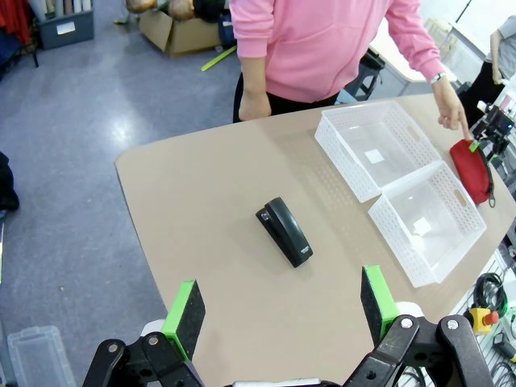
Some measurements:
Along its longest axis, the stapler located at (285, 232) measures 114 millimeters.
Between the pouch located at (472, 169) and the stapler located at (285, 232), the nearer to the camera turns out to be the stapler.
Taking depth into account, the stapler located at (285, 232) and the pouch located at (472, 169) are 678 millimeters apart.
